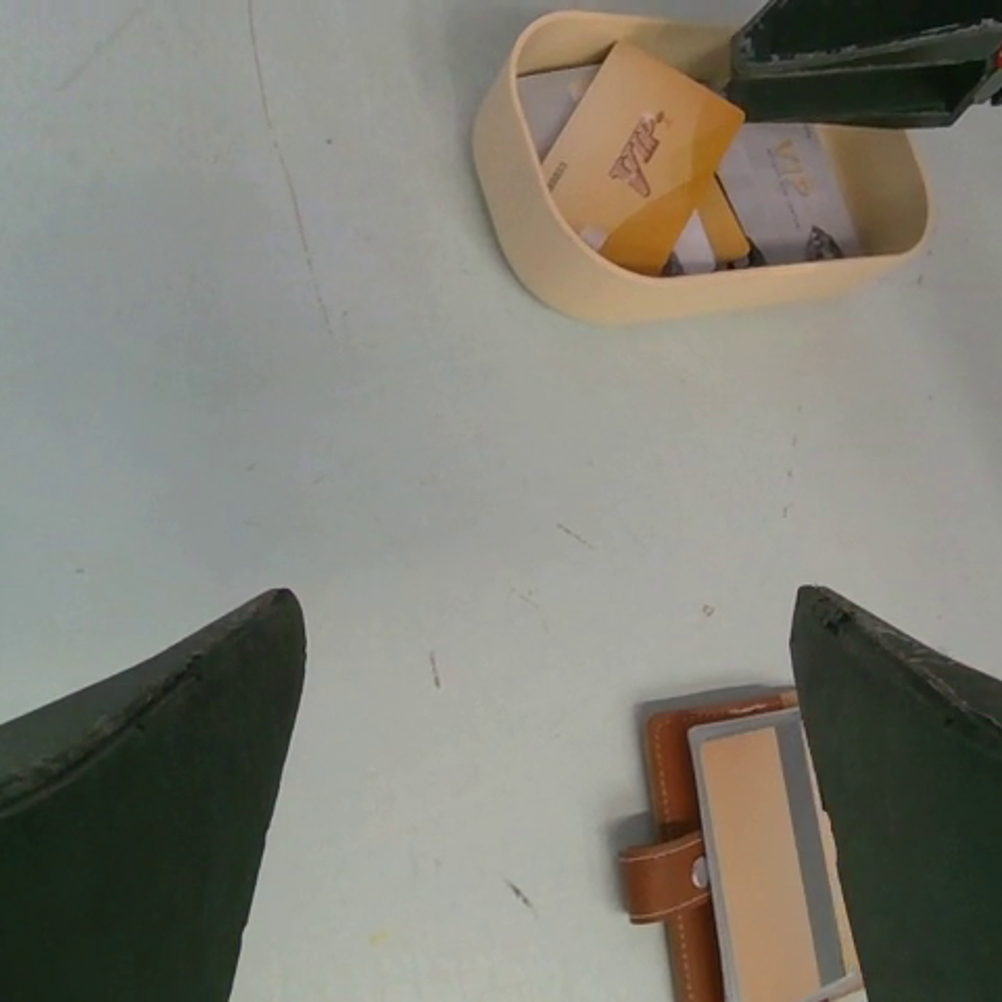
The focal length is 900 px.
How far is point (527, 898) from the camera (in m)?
0.267
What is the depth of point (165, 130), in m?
0.275
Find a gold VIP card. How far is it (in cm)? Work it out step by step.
Pixel: (639, 147)
Opposite edges: (570, 118), (699, 199)
Span in pixels = √((699 - 570)² + (199 - 118)²) = 152 px
True span ≈ 5.4 cm
Depth = focal length · true span / span in pixels = 900 · 5.4 / 152 = 32.0 cm
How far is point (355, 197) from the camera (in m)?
0.299
